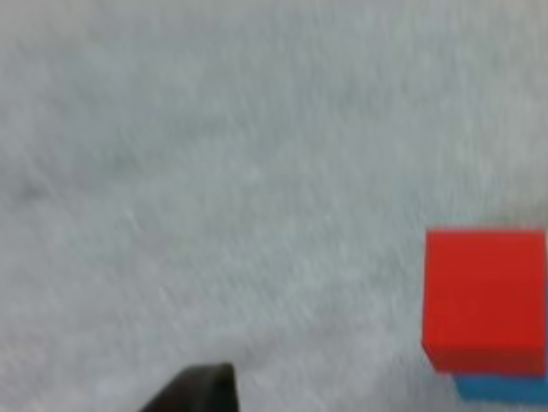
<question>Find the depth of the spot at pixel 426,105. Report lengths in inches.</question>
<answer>Looks like 17.4 in.</answer>
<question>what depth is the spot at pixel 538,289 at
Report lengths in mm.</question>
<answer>333 mm from the camera.</answer>
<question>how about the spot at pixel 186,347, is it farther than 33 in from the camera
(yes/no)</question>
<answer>No</answer>
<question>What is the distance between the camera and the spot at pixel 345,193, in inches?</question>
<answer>Its depth is about 17.3 in.</answer>
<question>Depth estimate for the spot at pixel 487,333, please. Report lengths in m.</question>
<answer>Roughly 0.332 m from the viewpoint.</answer>
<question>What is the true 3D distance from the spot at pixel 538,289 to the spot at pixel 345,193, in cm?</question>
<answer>It's about 12.3 cm.</answer>
